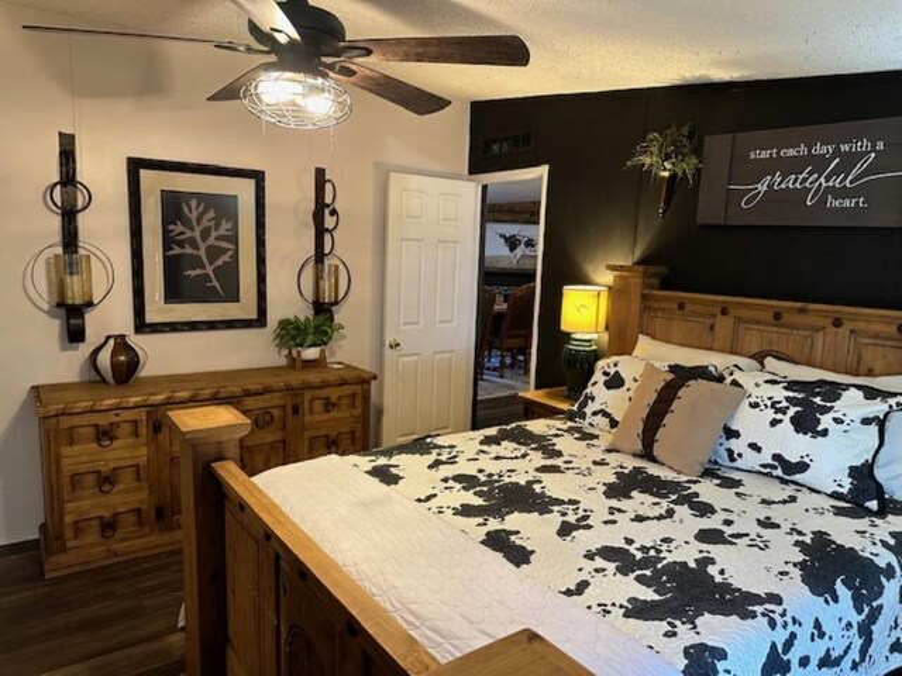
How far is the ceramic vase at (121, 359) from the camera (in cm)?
317.0
